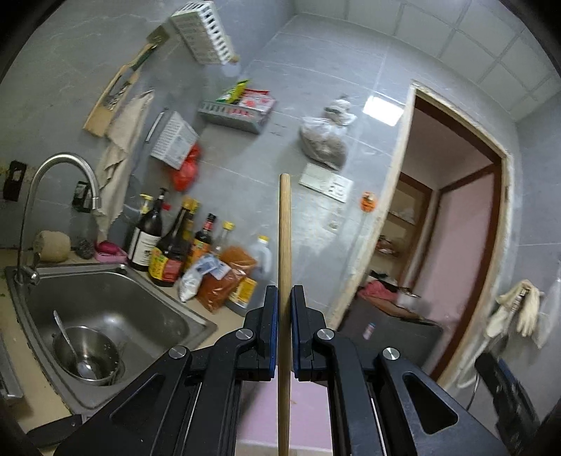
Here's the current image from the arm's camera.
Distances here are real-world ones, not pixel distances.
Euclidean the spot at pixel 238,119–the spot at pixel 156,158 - 30.5 centimeters
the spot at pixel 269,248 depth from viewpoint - 70.9 centimeters
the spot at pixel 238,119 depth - 64.4 centimeters
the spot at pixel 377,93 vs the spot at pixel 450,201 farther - the spot at pixel 450,201
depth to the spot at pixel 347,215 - 69.1 centimeters
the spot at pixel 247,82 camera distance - 68.7 centimeters
